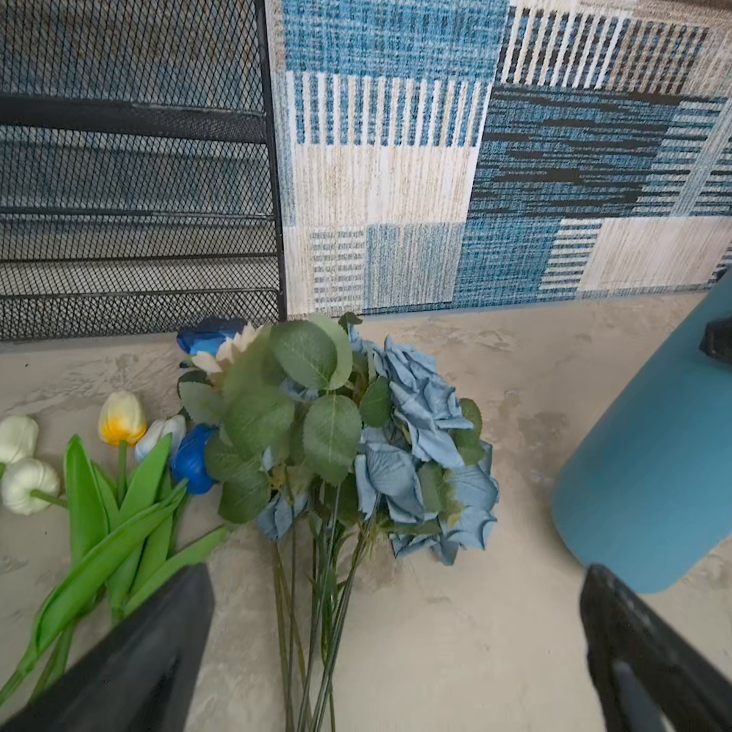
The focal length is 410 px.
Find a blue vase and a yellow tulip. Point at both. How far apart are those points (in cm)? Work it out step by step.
Blue vase: pixel (705, 435), depth ≈ 21.0 cm
Yellow tulip: pixel (119, 420), depth ≈ 33.2 cm
Gap in the image plane ≈ 38.1 cm
Depth gap = 33.2 − 21.0 = 12.2 cm
Straight-line distance = √(gap in the image plane² + depth gap²) = √(38.1² + 12.2²) = 40.0 cm
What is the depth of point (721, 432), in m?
0.20
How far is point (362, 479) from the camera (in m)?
0.27
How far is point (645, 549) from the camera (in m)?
0.26
